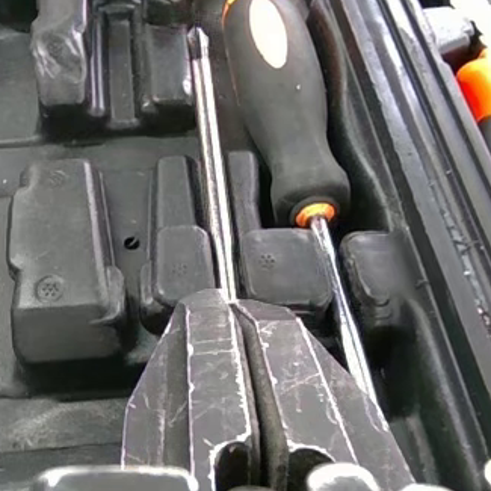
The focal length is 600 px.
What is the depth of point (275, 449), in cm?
6.5
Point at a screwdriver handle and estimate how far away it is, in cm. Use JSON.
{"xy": [274, 62], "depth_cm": 14.9}
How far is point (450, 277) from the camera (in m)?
0.114
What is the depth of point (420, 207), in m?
0.122
